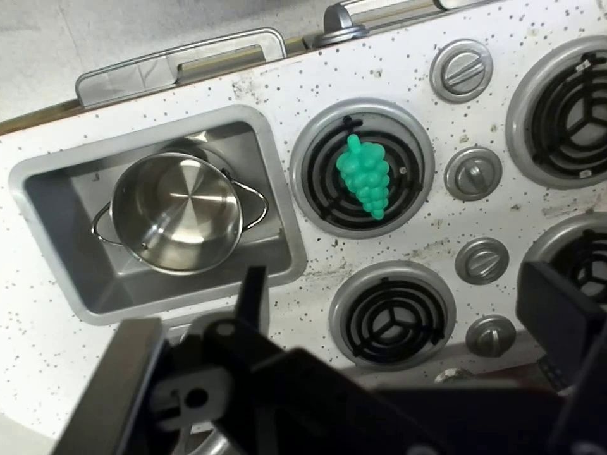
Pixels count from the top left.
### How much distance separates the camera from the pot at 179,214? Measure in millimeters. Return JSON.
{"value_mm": 492}

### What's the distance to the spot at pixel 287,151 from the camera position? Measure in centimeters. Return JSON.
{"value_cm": 43.3}

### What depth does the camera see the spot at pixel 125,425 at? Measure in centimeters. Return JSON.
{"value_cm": 8.1}

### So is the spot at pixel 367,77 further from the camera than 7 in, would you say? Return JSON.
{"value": true}

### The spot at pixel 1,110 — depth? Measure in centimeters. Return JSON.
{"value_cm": 99.6}

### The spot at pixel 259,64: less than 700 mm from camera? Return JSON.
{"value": true}

